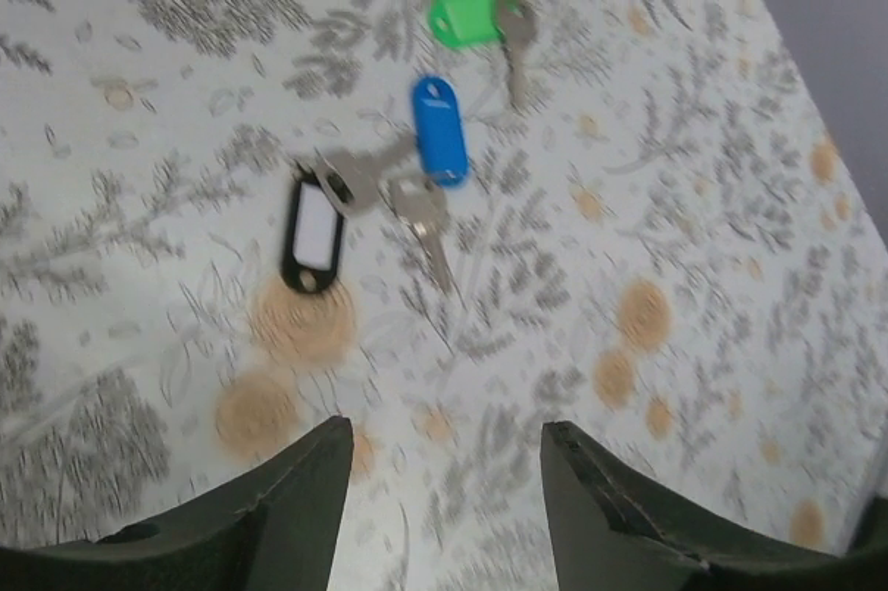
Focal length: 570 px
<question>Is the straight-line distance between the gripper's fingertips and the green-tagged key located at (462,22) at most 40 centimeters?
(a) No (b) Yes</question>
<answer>(b) Yes</answer>
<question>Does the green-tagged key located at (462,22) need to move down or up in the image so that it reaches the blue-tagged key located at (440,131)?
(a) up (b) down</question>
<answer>(b) down</answer>
